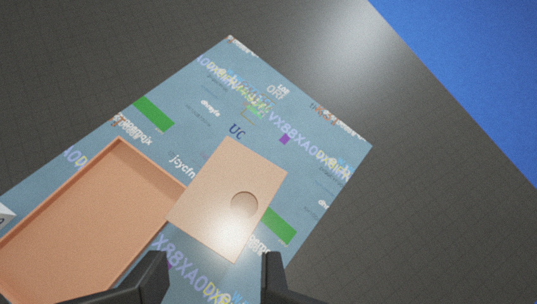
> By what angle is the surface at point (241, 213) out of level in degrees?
0
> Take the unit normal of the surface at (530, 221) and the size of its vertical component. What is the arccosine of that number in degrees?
0
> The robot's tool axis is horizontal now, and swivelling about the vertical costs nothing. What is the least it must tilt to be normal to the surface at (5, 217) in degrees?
1
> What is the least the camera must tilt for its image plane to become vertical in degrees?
67
